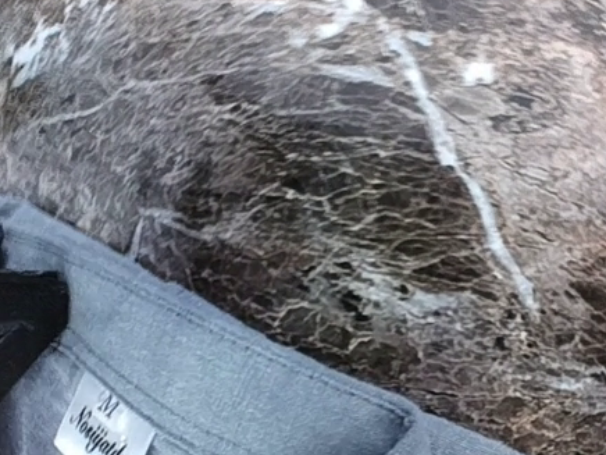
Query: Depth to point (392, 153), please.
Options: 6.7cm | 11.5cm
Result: 11.5cm
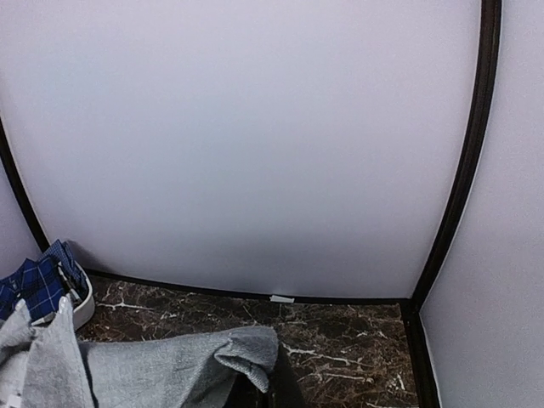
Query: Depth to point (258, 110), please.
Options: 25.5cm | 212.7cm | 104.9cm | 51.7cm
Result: 51.7cm
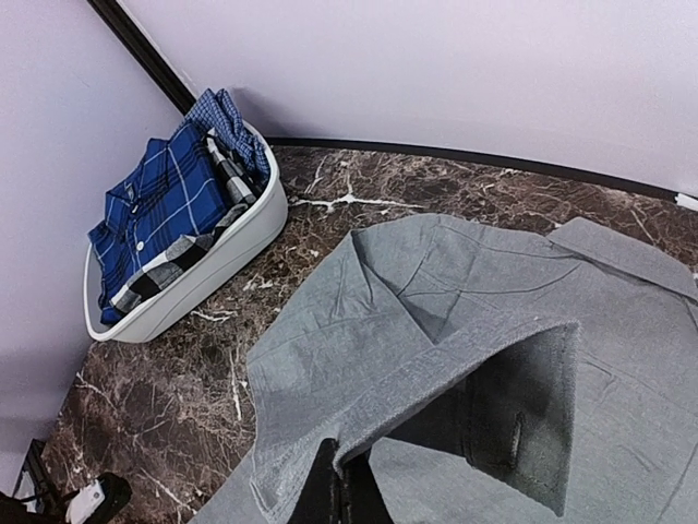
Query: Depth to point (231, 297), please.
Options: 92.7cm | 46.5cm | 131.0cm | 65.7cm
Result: 46.5cm
